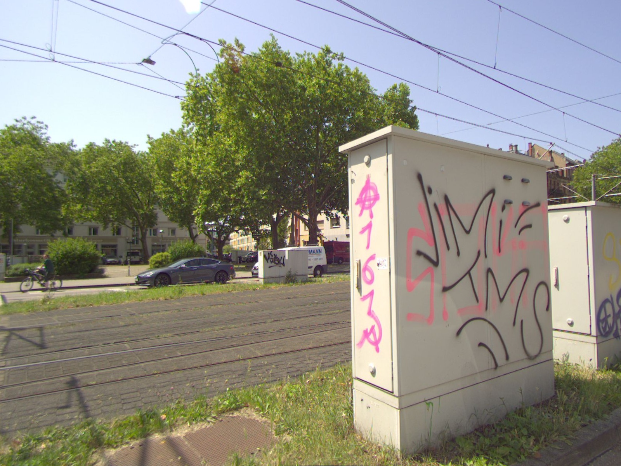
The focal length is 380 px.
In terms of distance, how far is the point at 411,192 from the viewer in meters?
2.59

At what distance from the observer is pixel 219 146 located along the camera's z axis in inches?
1328

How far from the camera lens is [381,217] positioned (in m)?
2.53

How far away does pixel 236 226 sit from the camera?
195ft

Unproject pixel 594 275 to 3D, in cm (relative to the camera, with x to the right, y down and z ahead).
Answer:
(314, 45, 407)

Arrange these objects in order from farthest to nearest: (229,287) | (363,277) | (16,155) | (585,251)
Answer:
(16,155) → (229,287) → (585,251) → (363,277)

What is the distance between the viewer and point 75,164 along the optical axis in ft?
163

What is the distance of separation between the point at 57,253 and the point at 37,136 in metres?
35.6

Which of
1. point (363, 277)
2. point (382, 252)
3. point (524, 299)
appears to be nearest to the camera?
point (382, 252)

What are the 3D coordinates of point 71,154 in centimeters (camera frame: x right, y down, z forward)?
(-3112, -988, 5165)

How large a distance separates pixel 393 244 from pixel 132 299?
10.3m

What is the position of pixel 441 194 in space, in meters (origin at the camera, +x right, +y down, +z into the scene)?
(0.96, -0.27, 2.76)

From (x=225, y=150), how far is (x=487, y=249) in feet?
125

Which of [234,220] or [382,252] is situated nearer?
[382,252]

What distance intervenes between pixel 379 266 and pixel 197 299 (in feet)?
30.6

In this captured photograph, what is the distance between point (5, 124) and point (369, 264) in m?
60.3

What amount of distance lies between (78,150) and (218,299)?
169 ft

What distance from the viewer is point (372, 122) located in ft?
8.06

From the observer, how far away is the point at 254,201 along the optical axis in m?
30.0

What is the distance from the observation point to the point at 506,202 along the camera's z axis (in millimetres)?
3184

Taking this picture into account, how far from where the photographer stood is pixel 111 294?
456 inches

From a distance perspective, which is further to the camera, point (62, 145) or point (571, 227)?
point (62, 145)

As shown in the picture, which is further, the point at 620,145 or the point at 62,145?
the point at 620,145
